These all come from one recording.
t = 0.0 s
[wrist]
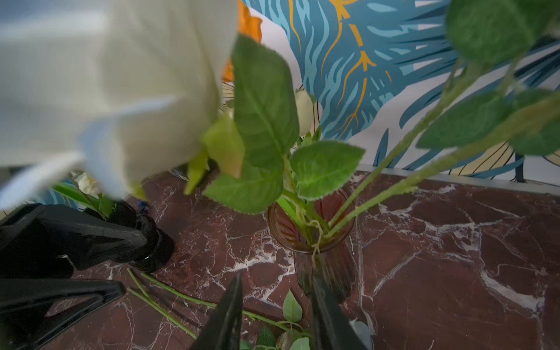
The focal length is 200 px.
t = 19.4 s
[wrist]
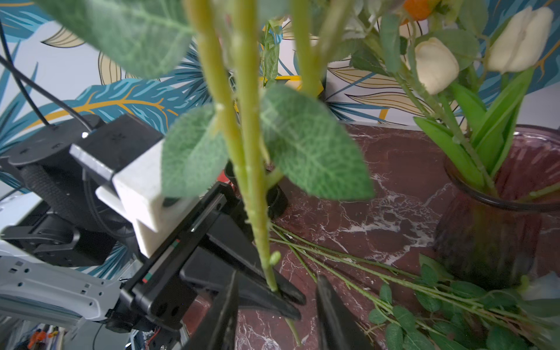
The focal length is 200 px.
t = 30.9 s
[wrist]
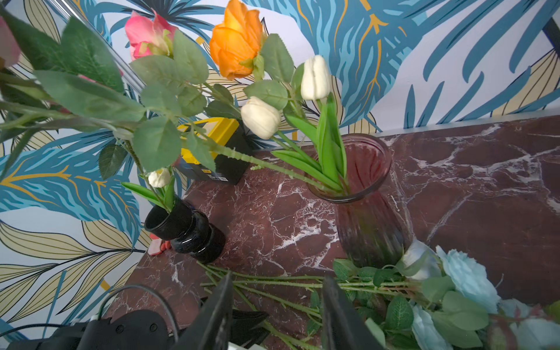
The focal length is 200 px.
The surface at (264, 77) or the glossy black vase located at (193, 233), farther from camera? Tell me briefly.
The glossy black vase located at (193, 233) is the more distant one.
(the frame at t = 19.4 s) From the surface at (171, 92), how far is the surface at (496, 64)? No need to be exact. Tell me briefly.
Somewhere around 776 millimetres.
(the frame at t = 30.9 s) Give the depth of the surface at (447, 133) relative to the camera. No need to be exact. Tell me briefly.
It's roughly 437 millimetres from the lens.
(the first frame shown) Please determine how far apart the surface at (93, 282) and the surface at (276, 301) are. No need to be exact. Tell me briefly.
Roughly 304 millimetres.
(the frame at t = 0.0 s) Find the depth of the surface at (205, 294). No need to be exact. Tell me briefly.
About 411 millimetres from the camera.
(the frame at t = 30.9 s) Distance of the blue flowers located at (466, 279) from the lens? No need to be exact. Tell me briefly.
Maybe 219 millimetres.
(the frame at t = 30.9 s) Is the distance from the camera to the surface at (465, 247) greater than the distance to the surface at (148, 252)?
no
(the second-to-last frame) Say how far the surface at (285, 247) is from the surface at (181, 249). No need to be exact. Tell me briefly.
Roughly 380 millimetres in a straight line.
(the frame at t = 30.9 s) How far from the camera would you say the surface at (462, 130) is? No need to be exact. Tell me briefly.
It's roughly 424 millimetres from the lens.
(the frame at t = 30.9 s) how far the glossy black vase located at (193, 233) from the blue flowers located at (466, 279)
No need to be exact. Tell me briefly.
About 488 millimetres, straight-line.
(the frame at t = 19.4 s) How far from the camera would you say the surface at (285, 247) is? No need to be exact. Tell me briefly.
Estimated at 484 millimetres.
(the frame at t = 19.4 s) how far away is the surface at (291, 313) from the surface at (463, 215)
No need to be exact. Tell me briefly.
Looks like 255 millimetres.
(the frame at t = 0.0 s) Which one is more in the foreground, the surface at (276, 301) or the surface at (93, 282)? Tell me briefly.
That would be the surface at (93, 282).
